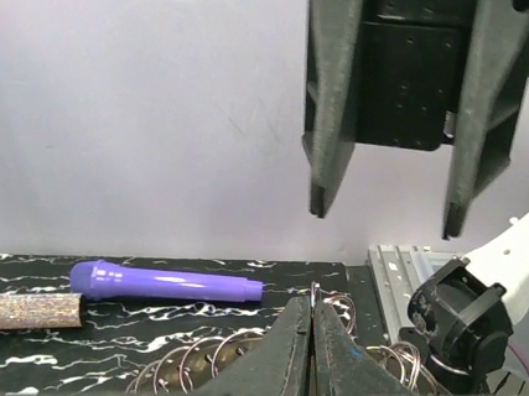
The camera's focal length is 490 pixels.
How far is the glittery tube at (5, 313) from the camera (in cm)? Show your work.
Physical span ≈ 3.8 cm
Edges: (5, 294), (6, 328)
Span in pixels = sqrt((6 - 5)^2 + (328 - 294)^2) = 34 px
Distance = focal length * physical span / span in pixels = 490 * 3.8 / 34 = 54.8 cm
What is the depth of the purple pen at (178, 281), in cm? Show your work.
Physical span ≈ 23.1 cm
Edges: (71, 279), (261, 283)
Span in pixels = sqrt((261 - 71)^2 + (283 - 279)^2) = 190 px
Distance = focal length * physical span / span in pixels = 490 * 23.1 / 190 = 59.6 cm
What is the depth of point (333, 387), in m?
0.08
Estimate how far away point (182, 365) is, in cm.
51.7
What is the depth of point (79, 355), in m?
0.53
